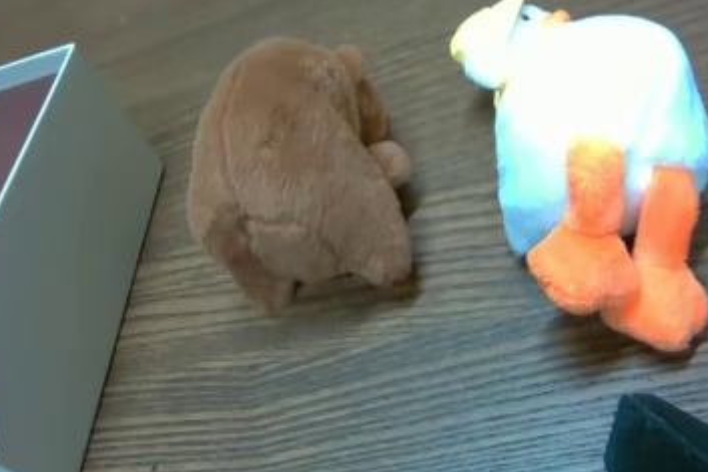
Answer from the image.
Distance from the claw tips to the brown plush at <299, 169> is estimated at 14.5 centimeters.
